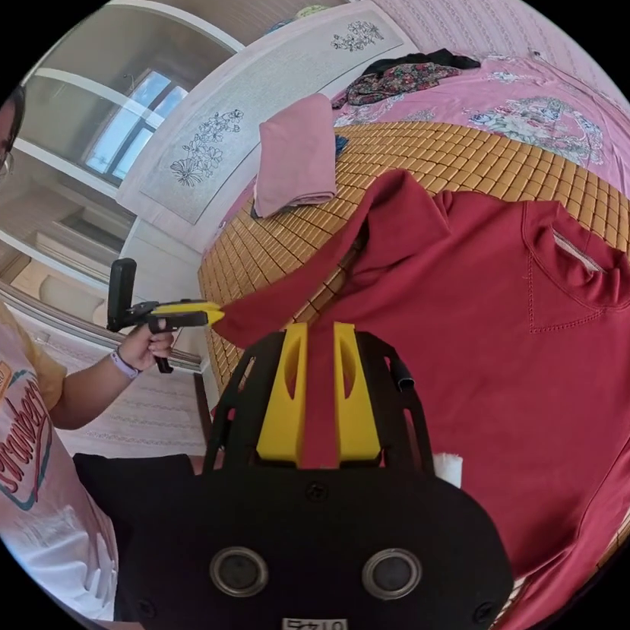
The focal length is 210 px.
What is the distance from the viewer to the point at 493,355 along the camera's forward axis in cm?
16.3

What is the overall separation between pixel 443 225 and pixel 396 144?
12.27 inches

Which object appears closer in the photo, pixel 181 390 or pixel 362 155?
pixel 362 155

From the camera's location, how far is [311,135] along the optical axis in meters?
0.38

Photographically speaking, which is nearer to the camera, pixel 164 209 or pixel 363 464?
pixel 363 464

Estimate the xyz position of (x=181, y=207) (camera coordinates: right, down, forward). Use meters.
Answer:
(-0.595, -0.481, 0.776)

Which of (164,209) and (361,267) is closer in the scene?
(361,267)

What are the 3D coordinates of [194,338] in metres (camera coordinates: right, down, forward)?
(-0.960, 0.178, 1.527)

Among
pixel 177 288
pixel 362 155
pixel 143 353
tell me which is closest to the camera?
pixel 143 353

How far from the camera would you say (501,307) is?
170 millimetres

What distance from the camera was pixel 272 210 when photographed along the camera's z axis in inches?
18.59

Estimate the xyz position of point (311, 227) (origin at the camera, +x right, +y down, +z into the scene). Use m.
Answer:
(-0.008, -0.182, 0.423)

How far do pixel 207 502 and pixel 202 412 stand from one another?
167.0 cm

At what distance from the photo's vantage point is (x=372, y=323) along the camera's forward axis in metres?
0.25

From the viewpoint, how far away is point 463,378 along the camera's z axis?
0.17m

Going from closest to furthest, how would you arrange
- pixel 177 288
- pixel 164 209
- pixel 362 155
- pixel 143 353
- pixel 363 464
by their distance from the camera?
1. pixel 363 464
2. pixel 143 353
3. pixel 362 155
4. pixel 164 209
5. pixel 177 288

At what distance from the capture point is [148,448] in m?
0.90

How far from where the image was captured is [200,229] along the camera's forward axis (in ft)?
2.85

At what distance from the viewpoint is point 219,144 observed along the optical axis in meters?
0.68

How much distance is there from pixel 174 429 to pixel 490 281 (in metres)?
1.66

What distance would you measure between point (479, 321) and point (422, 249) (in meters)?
0.11

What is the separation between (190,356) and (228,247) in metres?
1.29

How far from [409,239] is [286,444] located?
0.25 m
